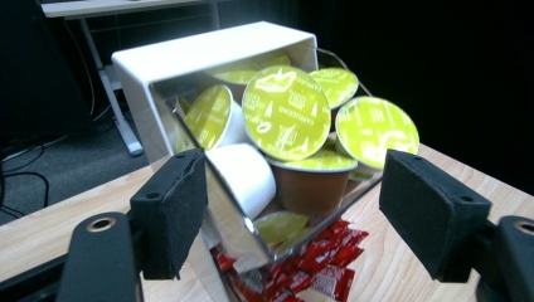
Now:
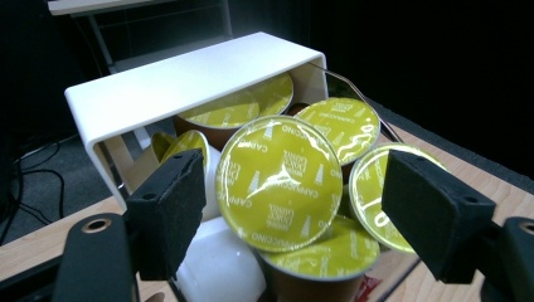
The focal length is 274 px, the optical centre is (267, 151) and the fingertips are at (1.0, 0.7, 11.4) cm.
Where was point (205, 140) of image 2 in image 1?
[228, 89]
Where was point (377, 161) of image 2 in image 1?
[355, 107]
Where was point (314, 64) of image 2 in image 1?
[307, 44]
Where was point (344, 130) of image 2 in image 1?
[331, 87]
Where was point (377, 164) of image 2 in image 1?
[355, 109]
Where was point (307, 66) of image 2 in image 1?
[302, 45]
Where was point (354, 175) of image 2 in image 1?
[339, 117]
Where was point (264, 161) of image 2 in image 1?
[276, 96]
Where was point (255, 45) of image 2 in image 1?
[257, 30]
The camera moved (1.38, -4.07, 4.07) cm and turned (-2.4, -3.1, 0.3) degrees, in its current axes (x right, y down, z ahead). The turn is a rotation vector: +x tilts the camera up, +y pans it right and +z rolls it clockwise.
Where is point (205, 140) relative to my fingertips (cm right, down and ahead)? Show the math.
Same point in image 1: (228, 89)
Lens distortion: small
Corrected for the turn = (228, 89) rotated by (2.4, 3.1, -0.3) degrees = (242, 77)
Parallax in y = 77 - 140 = -63 px
Pixels from centre = 77 - 151 = -74 px
Depth = (focal length * move down - pixels from centre * move ahead) / parallax = (274 * (-4.07) - (-74) * 4.07) / (-63) = (-1115.18 - (-301.18)) / (-63) = -814 / (-63) = 12.9 cm
Right of the camera = (x - centre x) * depth / focal length = (205 - 267) * 12.9 / 274 = -2.9 cm
Down from the camera = (y - centre y) * depth / focal length = (140 - 151) * 12.9 / 274 = -0.5 cm
From the fingertips = (right, down, depth) - fingertips = (-2.9, -0.5, 12.9) - (1.0, 0.7, 11.4) = (-3.9, -1.2, 1.5) cm
Is that point where the fingertips would close? no
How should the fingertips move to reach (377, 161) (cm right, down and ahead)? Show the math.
Same point in image 1: (355, 107)
Lens distortion: small
Corrected for the turn = (355, 107) rotated by (2.4, 3.1, -0.3) degrees = (372, 94)
Parallax in y = 94 - 161 = -67 px
Pixels from centre = 94 - 151 = -57 px
Depth = (focal length * move down - pixels from centre * move ahead) / parallax = (274 * (-4.07) - (-57) * 4.07) / (-67) = (-1115.18 - (-231.99)) / (-67) = -883.19 / (-67) = 13.2 cm
Right of the camera = (x - centre x) * depth / focal length = (377 - 267) * 13.2 / 274 = 5.3 cm
Down from the camera = (y - centre y) * depth / focal length = (161 - 151) * 13.2 / 274 = 0.5 cm
From the fingertips = (right, down, depth) - fingertips = (5.3, 0.5, 13.2) - (1.0, 0.7, 11.4) = (4.3, -0.2, 1.8) cm
Is that point where the fingertips would close? no
